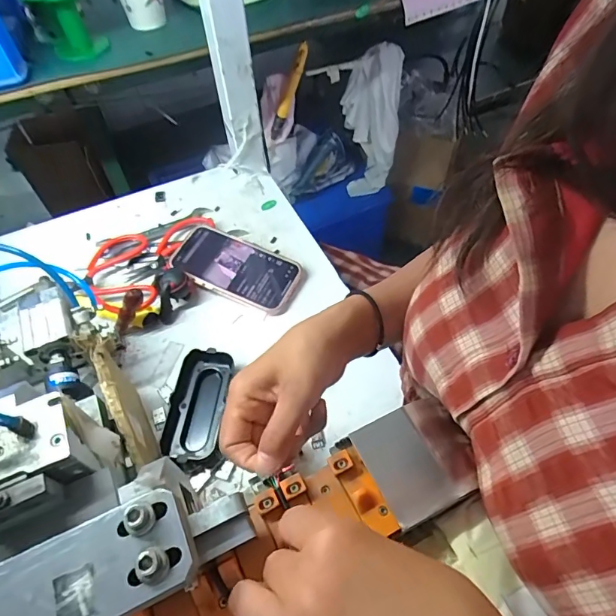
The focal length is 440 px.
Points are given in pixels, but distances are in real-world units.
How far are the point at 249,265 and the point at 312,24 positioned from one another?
0.375m

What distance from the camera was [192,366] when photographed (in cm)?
44.7

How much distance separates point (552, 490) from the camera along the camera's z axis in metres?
0.203

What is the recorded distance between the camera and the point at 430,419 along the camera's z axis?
11.75 inches

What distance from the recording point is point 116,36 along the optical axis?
59.3cm

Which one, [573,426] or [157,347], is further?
[157,347]

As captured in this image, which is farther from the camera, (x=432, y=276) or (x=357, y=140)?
(x=357, y=140)

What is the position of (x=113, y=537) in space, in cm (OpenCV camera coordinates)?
(-8.3, 9.8, 18.7)

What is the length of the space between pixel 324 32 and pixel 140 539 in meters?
0.708

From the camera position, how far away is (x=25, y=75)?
52.3 cm

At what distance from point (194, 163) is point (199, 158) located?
0.095ft

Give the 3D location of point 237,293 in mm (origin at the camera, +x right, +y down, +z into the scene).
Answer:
(-82, -17, 505)

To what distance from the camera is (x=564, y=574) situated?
0.639 feet

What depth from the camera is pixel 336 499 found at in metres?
0.266

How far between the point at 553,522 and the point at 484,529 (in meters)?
0.063

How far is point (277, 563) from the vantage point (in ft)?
0.655

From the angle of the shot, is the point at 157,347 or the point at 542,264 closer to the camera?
the point at 542,264

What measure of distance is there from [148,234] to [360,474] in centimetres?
42.8

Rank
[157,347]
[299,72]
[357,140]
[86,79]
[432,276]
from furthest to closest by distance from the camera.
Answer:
1. [357,140]
2. [299,72]
3. [86,79]
4. [157,347]
5. [432,276]

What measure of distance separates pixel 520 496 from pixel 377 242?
106.0 centimetres

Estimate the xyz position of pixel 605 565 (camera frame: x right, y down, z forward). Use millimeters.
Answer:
(124, 107, 182)

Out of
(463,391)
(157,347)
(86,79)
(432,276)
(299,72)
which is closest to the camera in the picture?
(463,391)

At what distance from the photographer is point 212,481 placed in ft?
1.304
